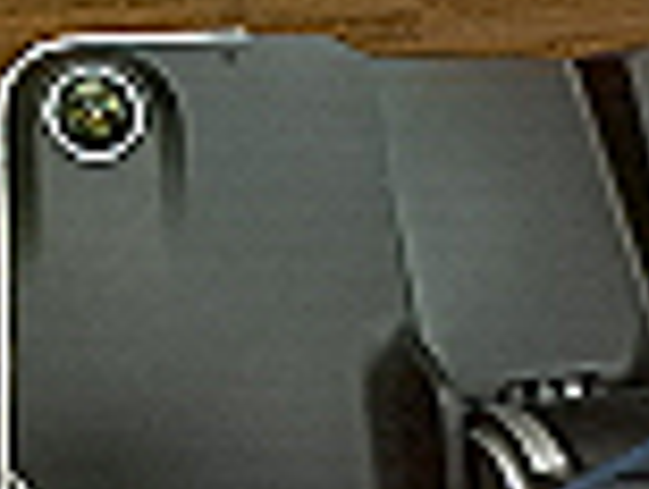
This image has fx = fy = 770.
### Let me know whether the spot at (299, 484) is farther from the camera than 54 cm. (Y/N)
N

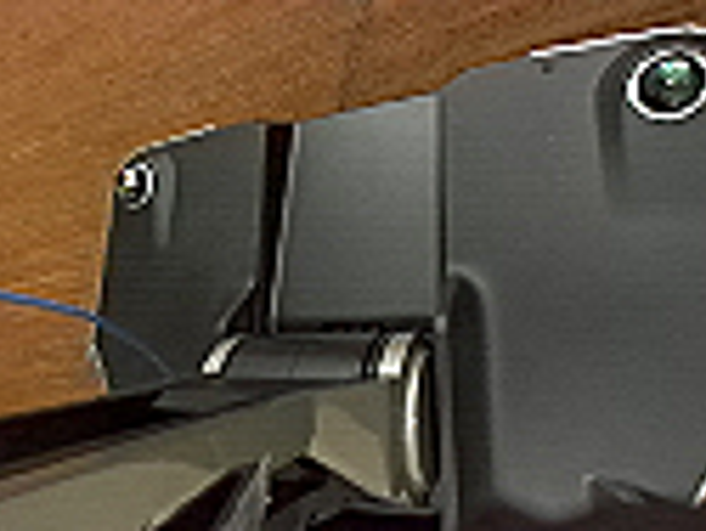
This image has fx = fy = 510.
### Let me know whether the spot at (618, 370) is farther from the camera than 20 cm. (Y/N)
Y

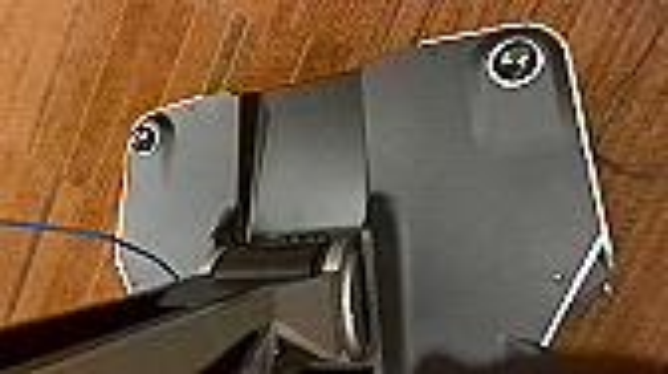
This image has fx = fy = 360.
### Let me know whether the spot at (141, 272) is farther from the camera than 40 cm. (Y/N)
Y

